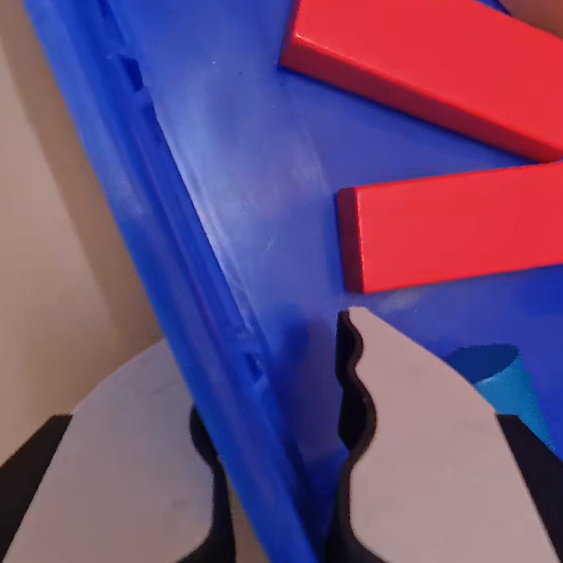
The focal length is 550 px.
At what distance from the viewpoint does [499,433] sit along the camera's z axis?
0.086 meters

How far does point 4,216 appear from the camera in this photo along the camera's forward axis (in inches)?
7.58

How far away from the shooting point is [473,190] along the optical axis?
0.156 meters

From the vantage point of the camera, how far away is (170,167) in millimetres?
157

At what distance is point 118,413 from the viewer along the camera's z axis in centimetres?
9.0

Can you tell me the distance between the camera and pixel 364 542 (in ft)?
0.219
